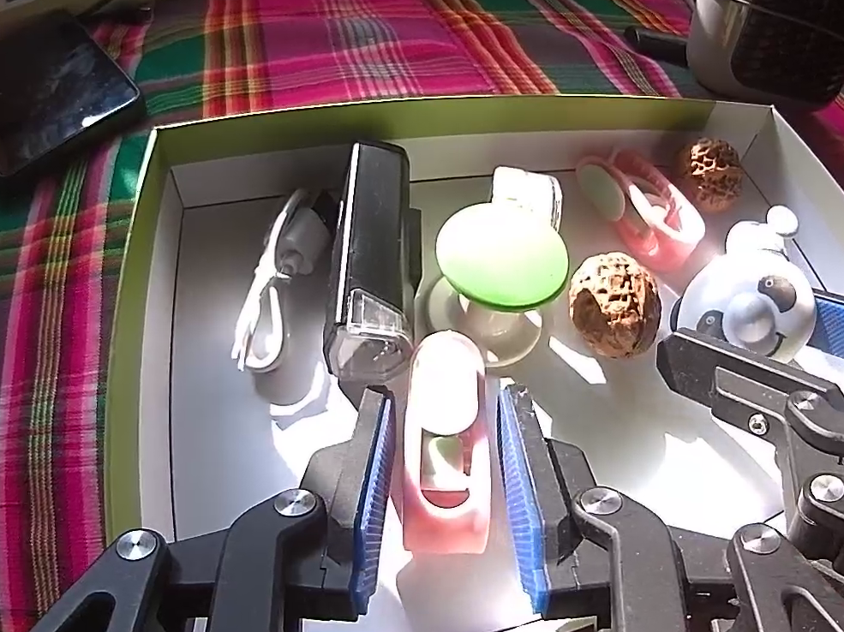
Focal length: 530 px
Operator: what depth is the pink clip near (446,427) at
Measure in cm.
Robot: 10.9cm.
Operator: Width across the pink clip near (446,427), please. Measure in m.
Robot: 0.018m.
